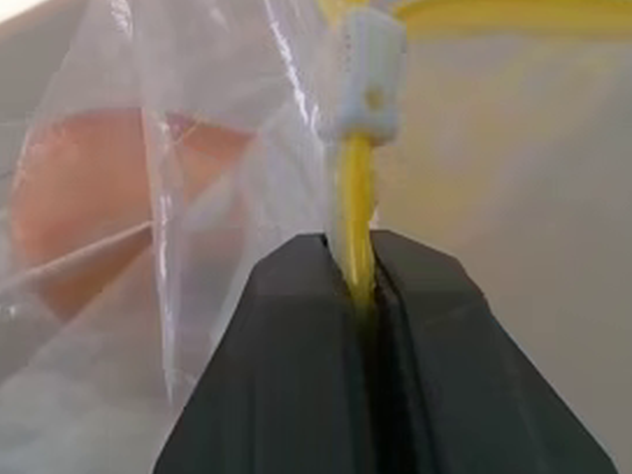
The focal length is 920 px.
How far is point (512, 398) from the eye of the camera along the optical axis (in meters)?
0.070

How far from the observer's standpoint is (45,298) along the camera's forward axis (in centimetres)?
21.1

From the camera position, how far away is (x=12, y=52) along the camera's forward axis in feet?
1.080

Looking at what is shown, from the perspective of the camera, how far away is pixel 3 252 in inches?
9.00

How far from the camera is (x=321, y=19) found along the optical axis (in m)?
0.099

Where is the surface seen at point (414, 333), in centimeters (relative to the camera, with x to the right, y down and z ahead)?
(0.8, 0.8, 7.4)

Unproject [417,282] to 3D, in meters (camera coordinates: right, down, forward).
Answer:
(0.009, 0.004, 0.081)

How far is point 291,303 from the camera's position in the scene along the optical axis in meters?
0.077

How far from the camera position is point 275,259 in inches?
3.36

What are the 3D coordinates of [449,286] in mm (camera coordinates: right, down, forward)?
(11, 4, 80)

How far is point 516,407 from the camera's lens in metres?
0.069

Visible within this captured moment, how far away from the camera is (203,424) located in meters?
0.068
